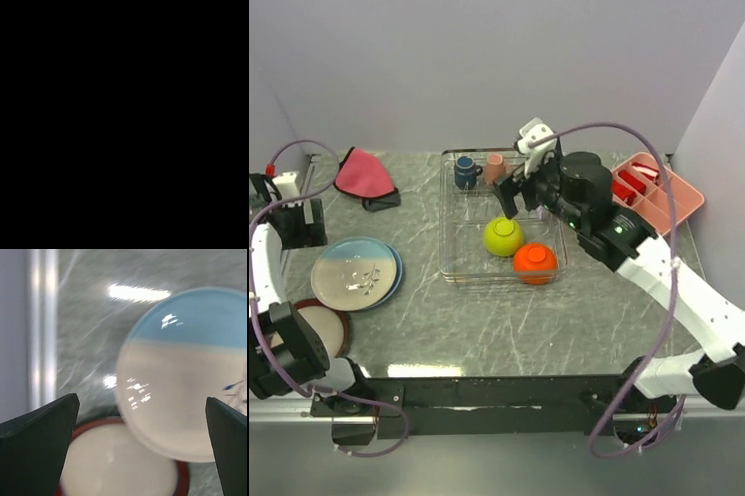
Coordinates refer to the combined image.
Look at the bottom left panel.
To line up with the metal strip at <42, 318>, the gripper must shift left.
Looking through the camera, the metal strip at <42, 318> is about 29.8 cm away.
